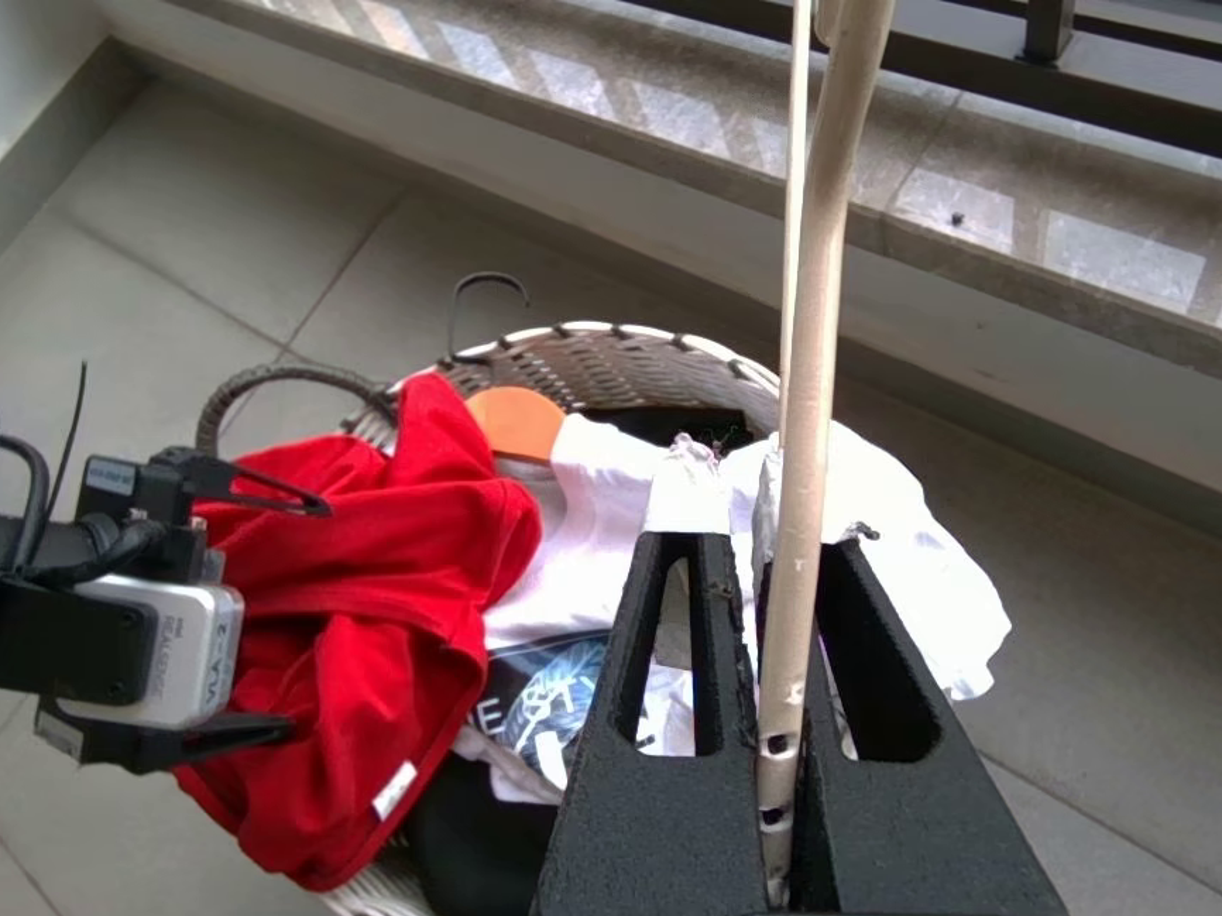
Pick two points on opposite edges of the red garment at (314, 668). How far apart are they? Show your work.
True span ≈ 24.3 cm
Opposite edges: (244, 850), (427, 376)
Apparent span = √((427 - 244)² + (850 - 376)²) = 508 px
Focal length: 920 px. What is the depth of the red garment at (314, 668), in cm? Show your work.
Depth = focal length · true span / apparent span = 920 · 24.3 / 508 = 44.0 cm
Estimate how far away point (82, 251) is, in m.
1.251
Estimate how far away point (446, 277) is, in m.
1.027
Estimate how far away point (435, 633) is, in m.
0.430
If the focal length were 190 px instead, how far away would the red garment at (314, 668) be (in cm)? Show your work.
Depth = focal length · true span / apparent span = 190 · 24.3 / 508 = 9.1 cm
